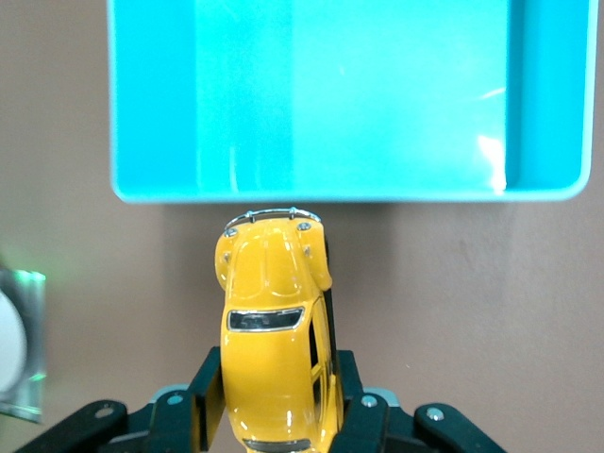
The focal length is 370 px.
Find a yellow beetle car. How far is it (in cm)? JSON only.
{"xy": [281, 386], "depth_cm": 12.9}
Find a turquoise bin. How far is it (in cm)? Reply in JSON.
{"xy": [246, 99], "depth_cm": 35.5}
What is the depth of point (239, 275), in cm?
14.1
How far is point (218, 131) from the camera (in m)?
0.366
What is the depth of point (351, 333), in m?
0.339
